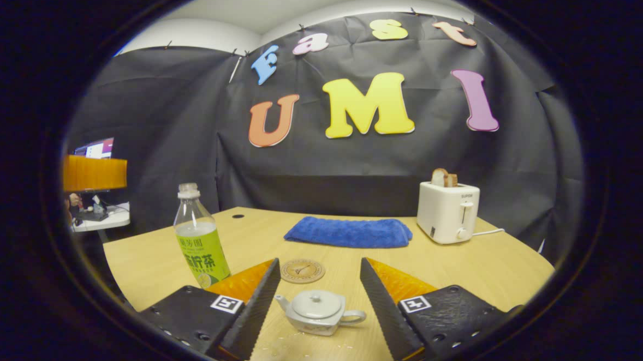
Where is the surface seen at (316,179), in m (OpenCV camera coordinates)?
(-0.018, -0.008, 0.726)

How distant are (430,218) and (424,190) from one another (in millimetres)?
109

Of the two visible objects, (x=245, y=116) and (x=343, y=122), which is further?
(x=245, y=116)

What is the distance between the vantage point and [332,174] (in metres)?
0.696

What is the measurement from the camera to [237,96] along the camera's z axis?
950 millimetres

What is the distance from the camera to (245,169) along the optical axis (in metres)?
0.896

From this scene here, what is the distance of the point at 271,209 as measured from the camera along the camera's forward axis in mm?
856

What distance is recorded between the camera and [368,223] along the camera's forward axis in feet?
1.795

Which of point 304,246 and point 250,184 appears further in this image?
point 250,184

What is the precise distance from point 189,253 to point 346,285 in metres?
0.242

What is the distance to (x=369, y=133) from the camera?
24.75 inches

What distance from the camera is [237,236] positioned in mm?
485

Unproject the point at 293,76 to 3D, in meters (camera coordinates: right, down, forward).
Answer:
(-0.139, -0.625, 0.788)

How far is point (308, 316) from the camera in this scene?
120mm

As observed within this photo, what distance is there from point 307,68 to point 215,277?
38.77 inches

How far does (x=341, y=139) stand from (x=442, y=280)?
0.611 m

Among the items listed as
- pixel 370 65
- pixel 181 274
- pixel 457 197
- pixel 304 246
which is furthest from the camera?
pixel 370 65

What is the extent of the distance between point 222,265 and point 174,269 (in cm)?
23.1

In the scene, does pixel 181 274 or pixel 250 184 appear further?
pixel 250 184

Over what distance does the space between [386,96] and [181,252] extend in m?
0.876

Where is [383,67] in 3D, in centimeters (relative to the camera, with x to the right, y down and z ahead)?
(25.9, -54.1, 57.7)

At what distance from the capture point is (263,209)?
885 mm

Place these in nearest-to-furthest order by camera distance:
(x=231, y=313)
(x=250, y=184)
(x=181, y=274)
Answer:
(x=231, y=313), (x=181, y=274), (x=250, y=184)
